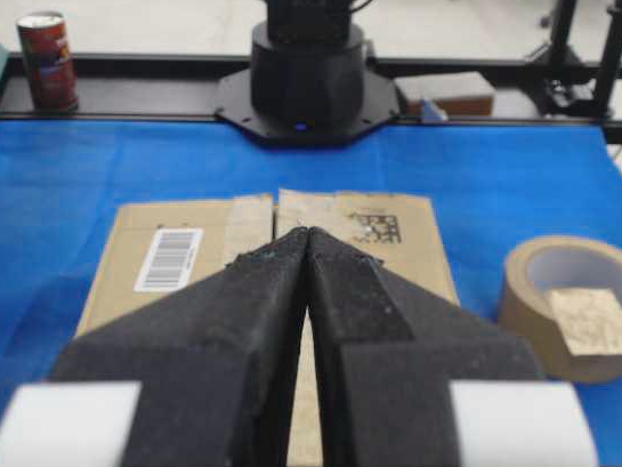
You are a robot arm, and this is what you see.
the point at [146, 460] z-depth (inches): 2.4
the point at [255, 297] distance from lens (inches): 3.7
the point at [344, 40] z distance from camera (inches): 30.4
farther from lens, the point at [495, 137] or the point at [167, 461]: point at [495, 137]
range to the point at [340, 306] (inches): 3.6
